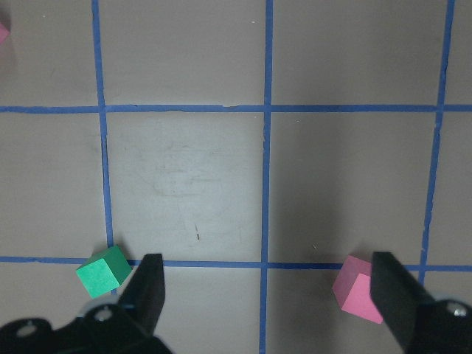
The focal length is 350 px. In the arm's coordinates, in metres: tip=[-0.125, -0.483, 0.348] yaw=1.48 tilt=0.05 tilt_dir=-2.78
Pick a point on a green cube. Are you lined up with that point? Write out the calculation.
Green cube: at (105, 271)
Where the gripper would land: (260, 164)
Error right in the image ≈ -0.224 m
Error up in the image ≈ -0.147 m
Image right, in the arm's axes = (cos(yaw), sin(yaw)) = (cos(1.48), sin(1.48)) = (0.091, 0.996)
Image up, in the arm's axes = (-sin(yaw), cos(yaw)) = (-0.996, 0.091)
Move = error right × image right + error up × image up = -0.224 × (0.091, 0.996) + (-0.147) × (-0.996, 0.091) = (0.126, -0.236) m
New position = tip + move = (-0.125, -0.483) + (0.126, -0.236) = (0.001, -0.719) m
Distance to move = √(0.126² + (-0.236)²) = 0.268 m
Lined up (within 0.02 m)? 0.268 ≥ 0.02, so no
